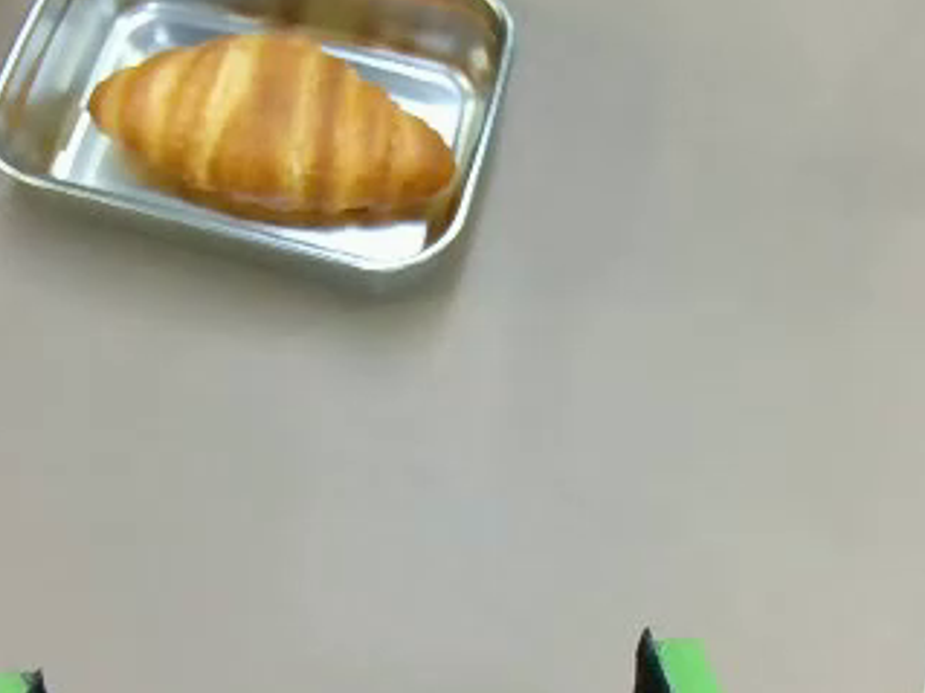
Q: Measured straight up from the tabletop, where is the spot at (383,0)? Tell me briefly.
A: Measured up from the tabletop, the spot at (383,0) is at 1.4 inches.
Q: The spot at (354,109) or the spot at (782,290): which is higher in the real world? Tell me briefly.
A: The one that's higher is the spot at (354,109).
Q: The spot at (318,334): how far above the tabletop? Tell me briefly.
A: Relative to the tabletop, the height of the spot at (318,334) is 0.0 inches.
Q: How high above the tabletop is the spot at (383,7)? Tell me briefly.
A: Measured up from the tabletop, the spot at (383,7) is at 1.2 inches.
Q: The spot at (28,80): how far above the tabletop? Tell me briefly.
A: Measured up from the tabletop, the spot at (28,80) is at 1.4 inches.
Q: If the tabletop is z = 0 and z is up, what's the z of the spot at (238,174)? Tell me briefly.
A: The spot at (238,174) is 1.2 inches above the tabletop.
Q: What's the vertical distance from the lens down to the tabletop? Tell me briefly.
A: The lens's height over the tabletop is 15.3 inches.
